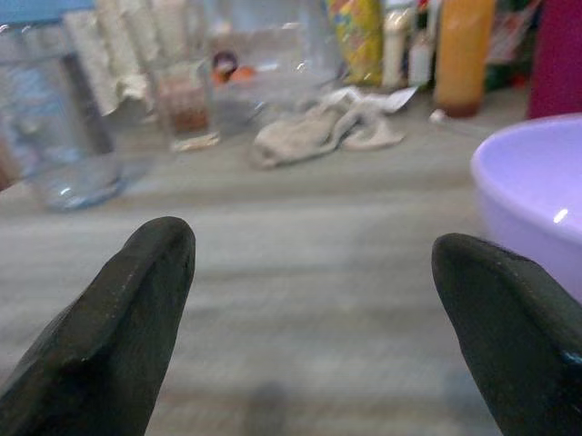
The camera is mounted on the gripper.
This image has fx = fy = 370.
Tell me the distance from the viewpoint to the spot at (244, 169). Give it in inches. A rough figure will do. That's 13 in.
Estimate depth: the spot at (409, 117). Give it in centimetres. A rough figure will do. That's 42 cm.
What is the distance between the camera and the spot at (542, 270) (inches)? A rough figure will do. 3 in, roughly.
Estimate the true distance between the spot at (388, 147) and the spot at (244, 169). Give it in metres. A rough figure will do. Around 0.14 m.
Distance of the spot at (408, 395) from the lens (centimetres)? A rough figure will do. Looks like 14 cm.
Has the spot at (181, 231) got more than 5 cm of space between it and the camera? yes
